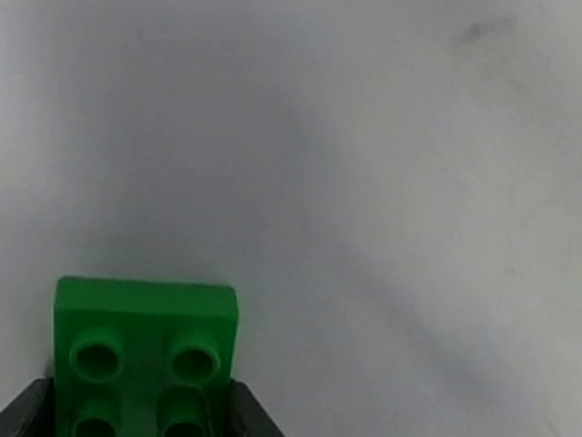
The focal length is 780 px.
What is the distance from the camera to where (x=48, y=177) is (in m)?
0.12

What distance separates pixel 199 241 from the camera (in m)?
0.13

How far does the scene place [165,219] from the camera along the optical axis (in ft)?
0.42

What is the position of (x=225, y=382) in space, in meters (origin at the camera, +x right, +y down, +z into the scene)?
(-0.012, 0.029, 0.135)

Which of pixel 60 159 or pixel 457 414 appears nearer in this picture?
pixel 60 159

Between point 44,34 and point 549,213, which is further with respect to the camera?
point 549,213

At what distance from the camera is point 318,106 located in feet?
0.41

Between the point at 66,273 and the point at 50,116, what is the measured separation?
0.03 metres

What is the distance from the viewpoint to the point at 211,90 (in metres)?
0.12

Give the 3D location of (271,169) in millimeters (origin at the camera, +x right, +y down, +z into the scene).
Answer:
(-4, -8, 128)

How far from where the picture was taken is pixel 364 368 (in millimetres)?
151

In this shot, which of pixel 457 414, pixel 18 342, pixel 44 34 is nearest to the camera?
pixel 44 34

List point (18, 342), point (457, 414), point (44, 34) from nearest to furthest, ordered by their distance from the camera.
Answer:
1. point (44, 34)
2. point (18, 342)
3. point (457, 414)

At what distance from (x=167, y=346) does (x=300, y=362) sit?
30 mm

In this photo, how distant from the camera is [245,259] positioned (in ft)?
0.44

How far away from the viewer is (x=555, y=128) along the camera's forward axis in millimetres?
133

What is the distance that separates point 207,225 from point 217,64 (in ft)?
0.09

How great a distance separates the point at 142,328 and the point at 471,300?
0.06 m

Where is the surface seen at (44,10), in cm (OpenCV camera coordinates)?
(-3.5, -3.0, 11.1)

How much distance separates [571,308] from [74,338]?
0.09 meters

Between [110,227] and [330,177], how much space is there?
0.04 meters

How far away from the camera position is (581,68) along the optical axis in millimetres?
129

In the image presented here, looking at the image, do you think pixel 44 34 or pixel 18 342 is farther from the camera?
pixel 18 342
